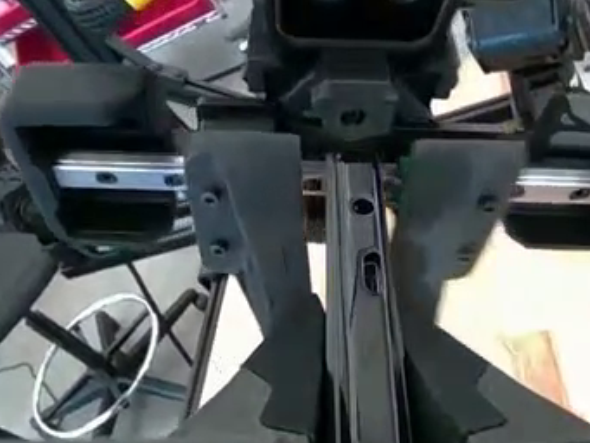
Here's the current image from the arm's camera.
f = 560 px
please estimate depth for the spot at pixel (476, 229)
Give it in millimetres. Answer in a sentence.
The z-distance from the camera to the spot at pixel (476, 229) is 144 mm.
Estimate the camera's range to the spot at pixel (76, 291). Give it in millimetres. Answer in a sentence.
In this image, the depth of the spot at pixel (76, 291) is roughly 2143 mm.
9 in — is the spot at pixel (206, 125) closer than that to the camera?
yes
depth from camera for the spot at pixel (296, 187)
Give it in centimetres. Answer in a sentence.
Measured from the camera, the spot at pixel (296, 187) is 14 cm away.
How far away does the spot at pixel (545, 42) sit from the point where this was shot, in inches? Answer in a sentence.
The distance from the camera to the spot at pixel (545, 42) is 17 in.
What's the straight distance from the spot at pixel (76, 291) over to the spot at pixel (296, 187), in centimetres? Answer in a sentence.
The direct distance between the spot at pixel (76, 291) and the spot at pixel (296, 187) works out to 218 cm.
